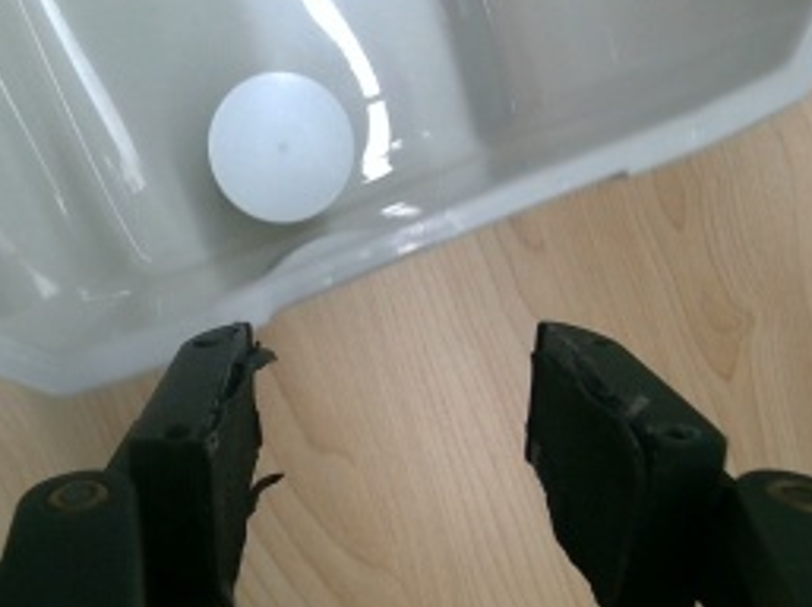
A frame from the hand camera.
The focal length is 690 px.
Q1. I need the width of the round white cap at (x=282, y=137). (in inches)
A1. approx. 1.5 in

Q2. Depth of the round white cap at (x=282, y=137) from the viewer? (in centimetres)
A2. approx. 18.8 cm

